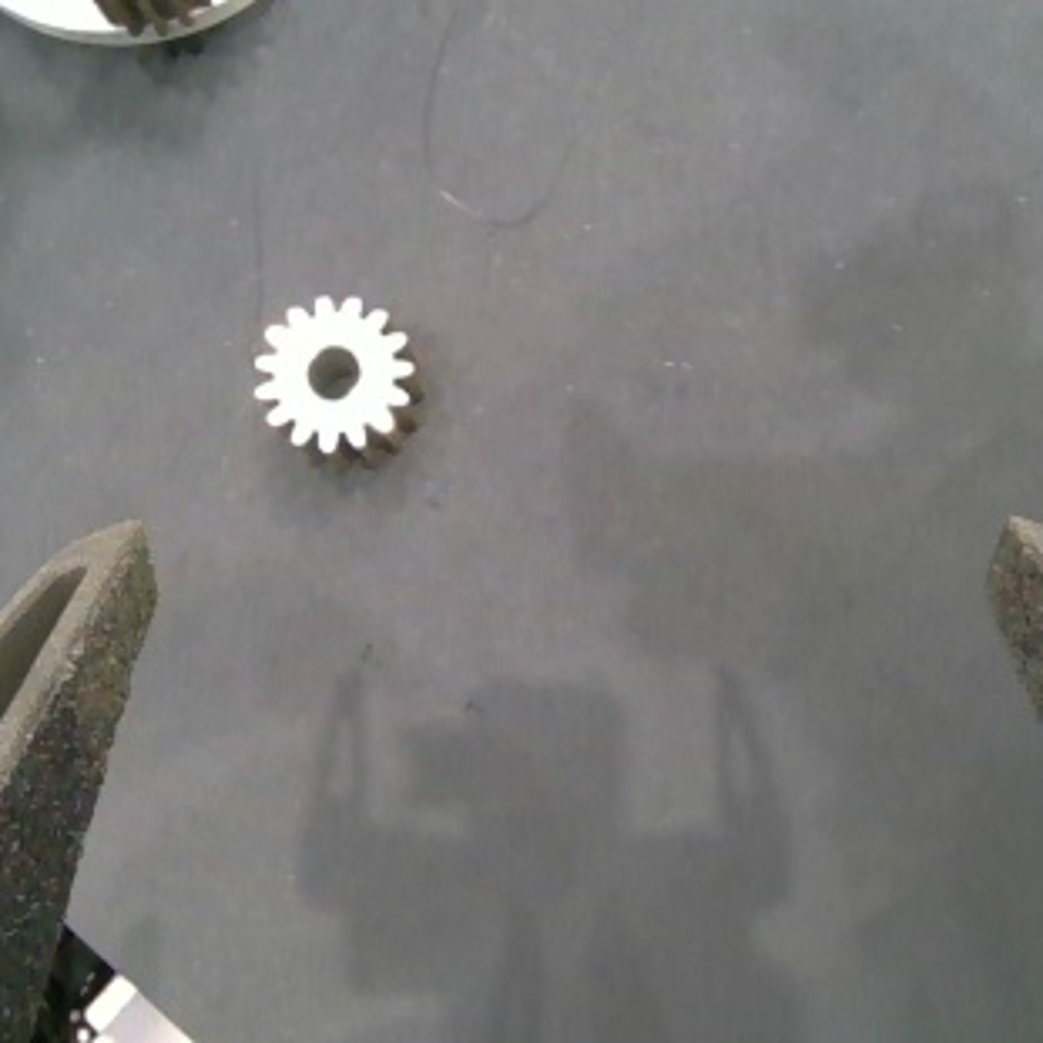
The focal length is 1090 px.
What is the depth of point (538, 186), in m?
0.311
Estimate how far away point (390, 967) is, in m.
0.303
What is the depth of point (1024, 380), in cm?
29.9
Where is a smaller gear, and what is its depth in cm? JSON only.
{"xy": [333, 367], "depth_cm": 29.3}
